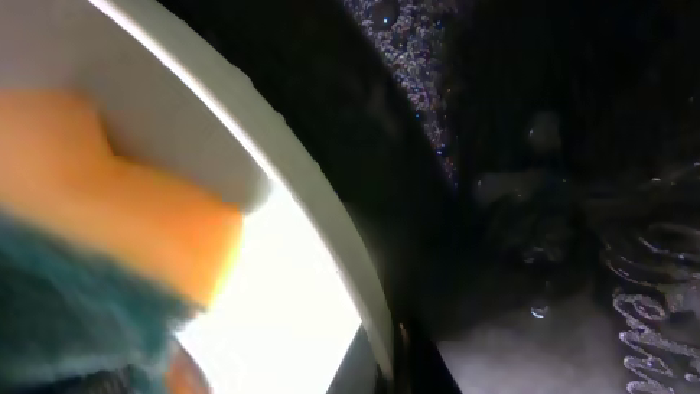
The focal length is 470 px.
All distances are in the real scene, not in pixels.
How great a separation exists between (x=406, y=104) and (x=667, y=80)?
0.120 feet

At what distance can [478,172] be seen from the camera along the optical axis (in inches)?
2.97

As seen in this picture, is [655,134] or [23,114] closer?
[655,134]

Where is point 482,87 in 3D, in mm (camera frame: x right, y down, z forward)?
(20, -16, 69)

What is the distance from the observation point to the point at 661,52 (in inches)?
2.26

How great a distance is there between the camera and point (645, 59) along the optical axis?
0.058 metres

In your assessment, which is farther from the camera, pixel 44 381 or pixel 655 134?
pixel 44 381

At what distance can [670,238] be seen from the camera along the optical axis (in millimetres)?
68

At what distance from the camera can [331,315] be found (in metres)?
0.101

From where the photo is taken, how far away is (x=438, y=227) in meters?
0.083

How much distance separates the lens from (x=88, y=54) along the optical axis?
9.0 cm

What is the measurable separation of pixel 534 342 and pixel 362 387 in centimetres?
3.8

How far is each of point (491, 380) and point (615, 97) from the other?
0.062 m

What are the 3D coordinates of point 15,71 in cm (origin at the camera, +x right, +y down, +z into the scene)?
(-6.9, -2.6, 10.0)

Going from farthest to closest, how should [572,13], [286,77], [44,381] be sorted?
1. [44,381]
2. [286,77]
3. [572,13]

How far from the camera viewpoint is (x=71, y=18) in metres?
0.088

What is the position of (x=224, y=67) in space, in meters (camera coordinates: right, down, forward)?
(-0.021, -0.022, 0.081)

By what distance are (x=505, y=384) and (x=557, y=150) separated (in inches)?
2.04

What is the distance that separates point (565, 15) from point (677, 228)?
0.036 meters

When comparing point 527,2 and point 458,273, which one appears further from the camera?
point 458,273

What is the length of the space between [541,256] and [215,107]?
60 millimetres

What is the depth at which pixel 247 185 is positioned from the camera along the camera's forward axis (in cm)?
9.1

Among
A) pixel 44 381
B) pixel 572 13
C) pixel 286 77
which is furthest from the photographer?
pixel 44 381
